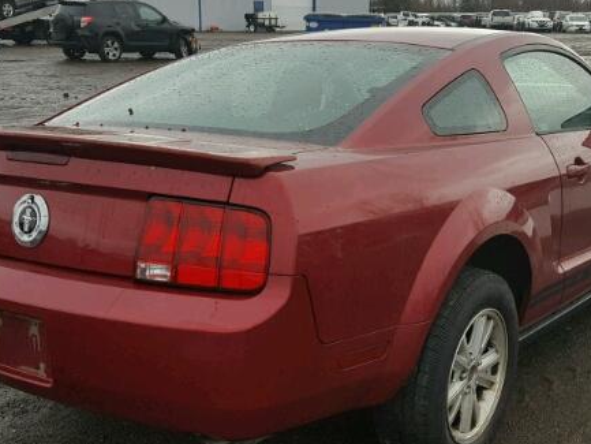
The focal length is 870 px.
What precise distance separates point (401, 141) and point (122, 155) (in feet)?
3.07

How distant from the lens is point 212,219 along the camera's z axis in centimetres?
232

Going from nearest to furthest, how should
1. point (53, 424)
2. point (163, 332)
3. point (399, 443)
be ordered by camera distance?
point (163, 332) → point (399, 443) → point (53, 424)

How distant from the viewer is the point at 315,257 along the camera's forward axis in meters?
2.34

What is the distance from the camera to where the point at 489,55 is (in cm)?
346

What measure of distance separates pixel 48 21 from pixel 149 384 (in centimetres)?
3238

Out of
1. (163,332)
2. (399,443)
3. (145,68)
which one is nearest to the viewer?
(163,332)

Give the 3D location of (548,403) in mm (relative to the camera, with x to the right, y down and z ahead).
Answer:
(1033, 742, 3558)

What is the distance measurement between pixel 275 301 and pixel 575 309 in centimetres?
200

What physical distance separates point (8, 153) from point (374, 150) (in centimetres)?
113

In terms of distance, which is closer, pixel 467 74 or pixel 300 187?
pixel 300 187

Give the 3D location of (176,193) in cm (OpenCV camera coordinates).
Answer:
(-32, -8, 235)

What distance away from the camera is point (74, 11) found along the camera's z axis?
23623 millimetres

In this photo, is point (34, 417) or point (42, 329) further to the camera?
point (34, 417)

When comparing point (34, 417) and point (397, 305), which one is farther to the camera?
point (34, 417)

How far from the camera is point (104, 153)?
2463 mm

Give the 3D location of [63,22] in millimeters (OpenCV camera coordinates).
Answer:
(-6302, -5413, 23580)

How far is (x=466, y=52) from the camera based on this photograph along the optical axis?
3.36 m

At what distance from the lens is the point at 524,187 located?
322cm

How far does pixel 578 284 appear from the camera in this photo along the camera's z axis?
3.73m

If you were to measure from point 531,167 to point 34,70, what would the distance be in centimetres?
2022

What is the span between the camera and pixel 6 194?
2.65 metres

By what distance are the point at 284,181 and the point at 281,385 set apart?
21.7 inches
